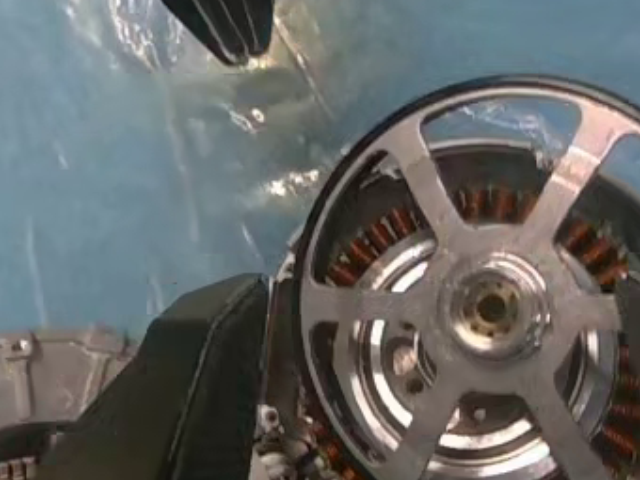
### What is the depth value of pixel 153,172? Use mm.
Roughly 231 millimetres.

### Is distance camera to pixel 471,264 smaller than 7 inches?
Yep.

